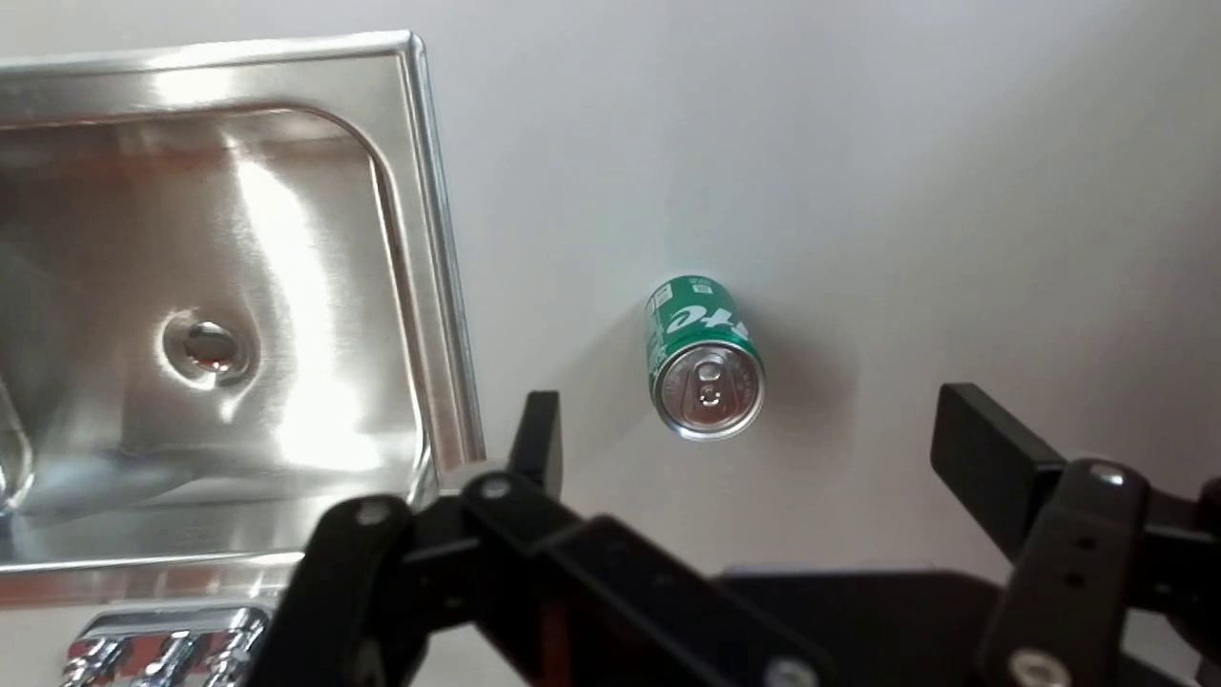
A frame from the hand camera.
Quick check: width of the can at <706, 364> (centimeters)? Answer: 5.2
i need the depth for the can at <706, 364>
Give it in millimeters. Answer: 337
